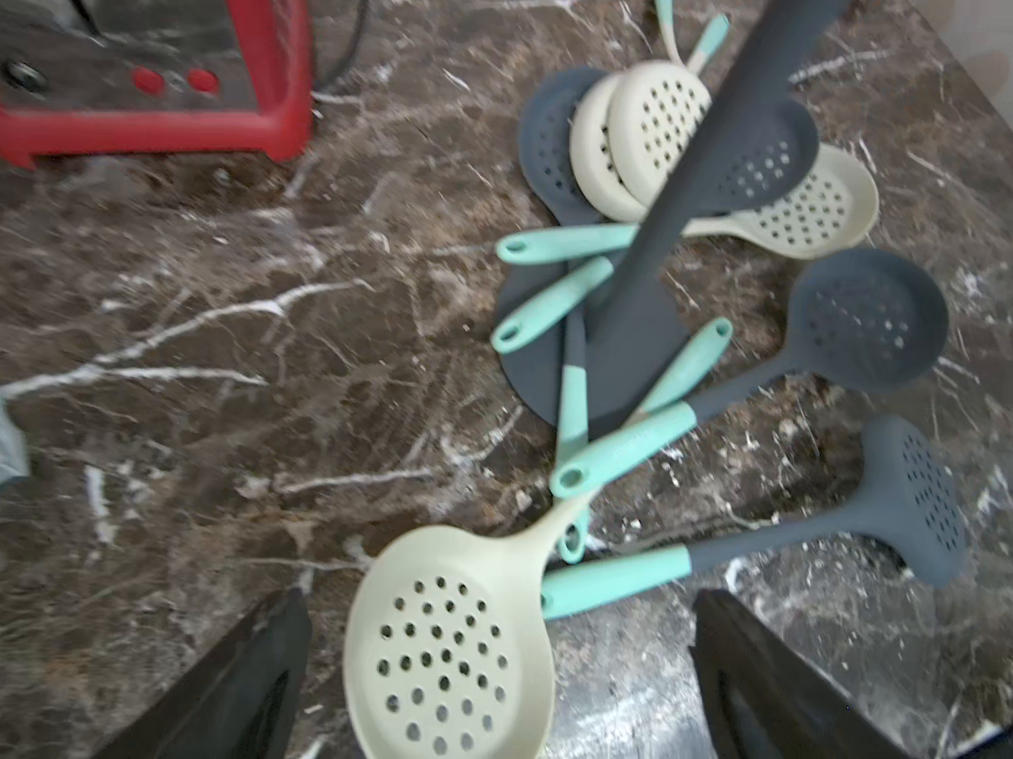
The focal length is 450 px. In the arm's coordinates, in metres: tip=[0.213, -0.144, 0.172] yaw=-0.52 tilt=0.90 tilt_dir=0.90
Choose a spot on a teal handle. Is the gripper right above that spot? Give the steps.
Teal handle: at (586, 586)
Spot straight below the gripper: (443, 583)
Gap right in the image ≈ 0.077 m
Gap up in the image ≈ -0.002 m
Image right, in the arm's axes = (cos(yaw), sin(yaw)) = (cos(-0.52), sin(-0.52)) = (0.868, -0.497)
Image up, in the arm's axes = (-sin(yaw), cos(yaw)) = (0.497, 0.868)
Move = gap right · image right + gap up · image up = 0.077 · (0.868, -0.497) + (-0.002) · (0.497, 0.868) = (0.066, -0.040) m
Target = tip + move = (0.213, -0.144) + (0.066, -0.040) = (0.279, -0.184) m
Distance to move = √(0.066² + (-0.040)²) = 0.077 m
Lined up (within 0.02 m)? 0.077 ≥ 0.02, so no
